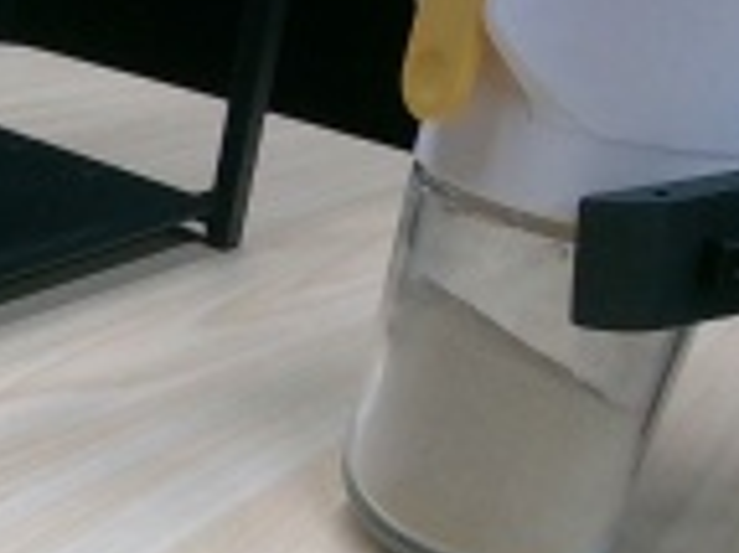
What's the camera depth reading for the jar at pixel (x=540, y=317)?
Somewhere near 0.202 m.
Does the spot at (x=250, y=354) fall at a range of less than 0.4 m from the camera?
yes
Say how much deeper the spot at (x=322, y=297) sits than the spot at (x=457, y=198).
The spot at (x=322, y=297) is 0.166 m farther back.
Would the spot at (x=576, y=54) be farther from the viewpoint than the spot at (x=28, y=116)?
no
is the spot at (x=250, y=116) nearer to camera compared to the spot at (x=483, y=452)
no
